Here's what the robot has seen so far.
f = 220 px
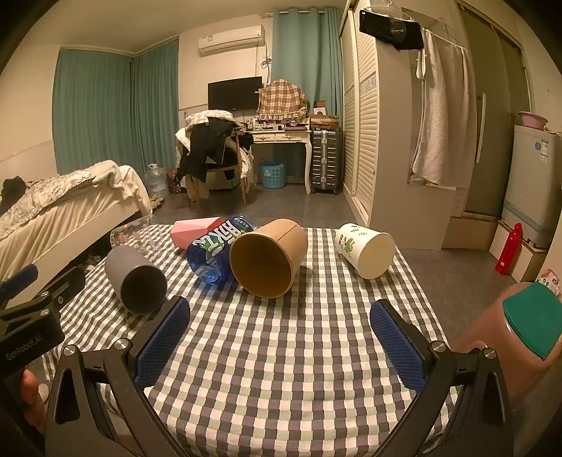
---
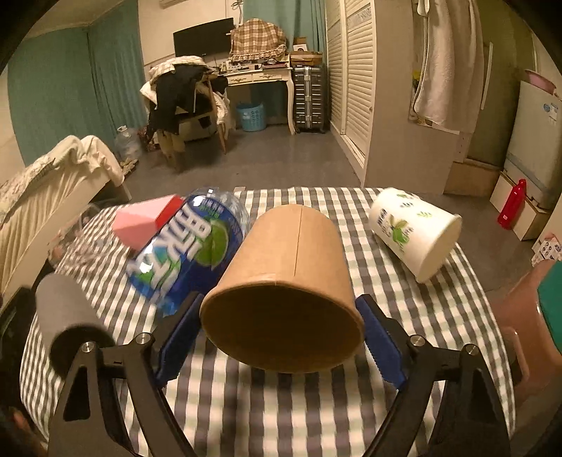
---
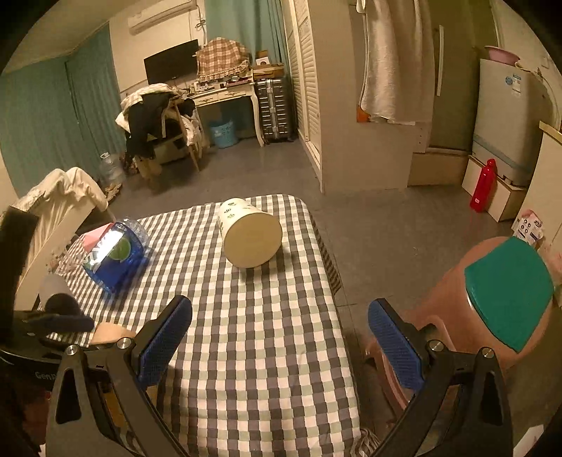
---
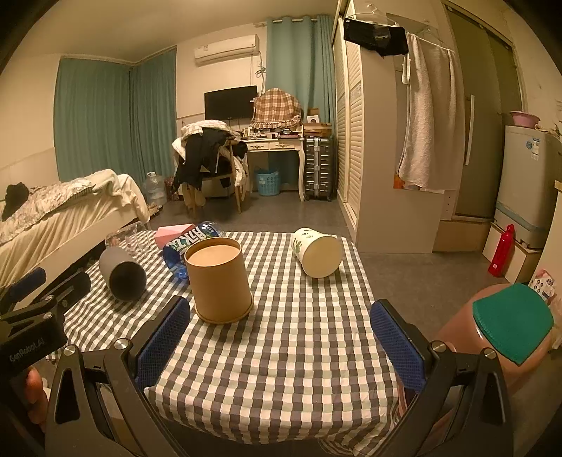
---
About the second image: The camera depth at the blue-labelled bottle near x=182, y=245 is 5.5 in.
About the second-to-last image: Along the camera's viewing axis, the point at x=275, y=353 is 7.1 in out.
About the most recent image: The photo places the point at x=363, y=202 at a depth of 47.6 in.
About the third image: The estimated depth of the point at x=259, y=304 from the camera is 8.8 in.
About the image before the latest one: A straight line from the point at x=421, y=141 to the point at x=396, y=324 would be 56.6 in long.
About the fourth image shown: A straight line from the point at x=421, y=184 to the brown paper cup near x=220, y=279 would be 49.4 in long.
